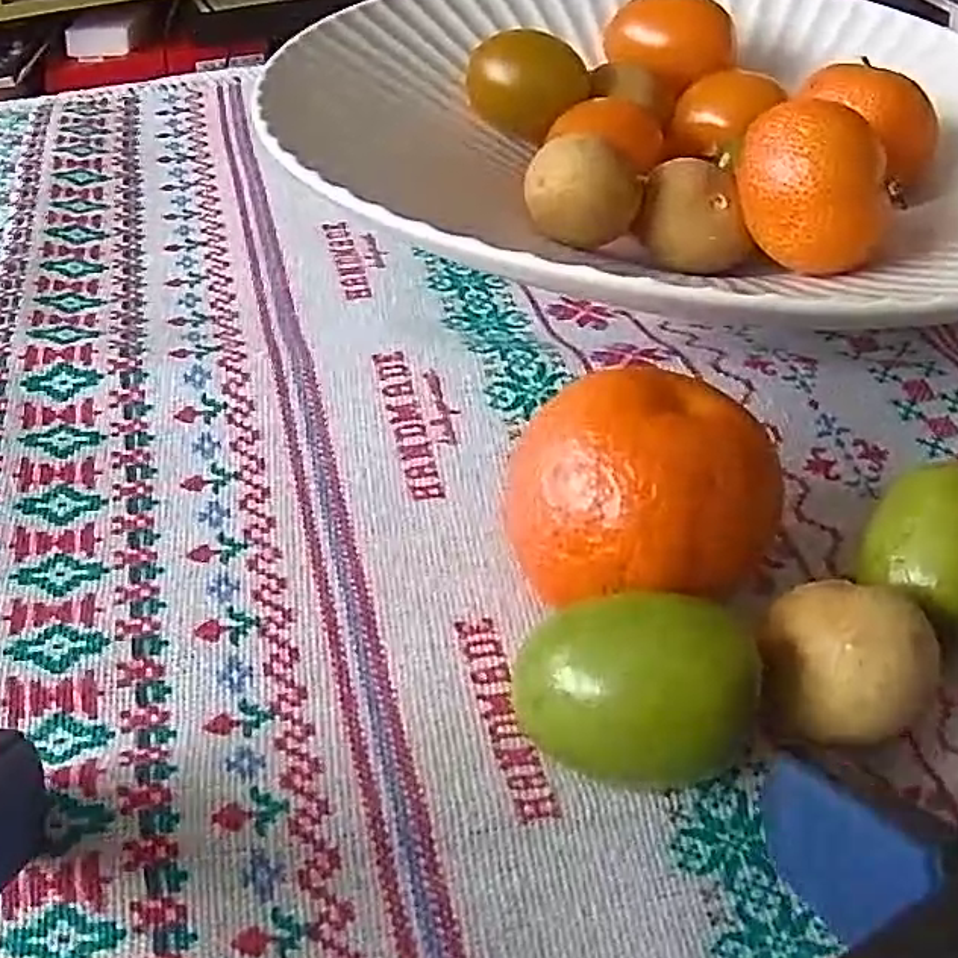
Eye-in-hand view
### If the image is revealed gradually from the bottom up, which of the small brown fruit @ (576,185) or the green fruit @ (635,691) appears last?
the small brown fruit

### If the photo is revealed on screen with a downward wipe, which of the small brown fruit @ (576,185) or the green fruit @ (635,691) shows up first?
the small brown fruit

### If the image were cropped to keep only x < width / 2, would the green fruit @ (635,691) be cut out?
yes

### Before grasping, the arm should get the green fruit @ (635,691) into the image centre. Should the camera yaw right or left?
right

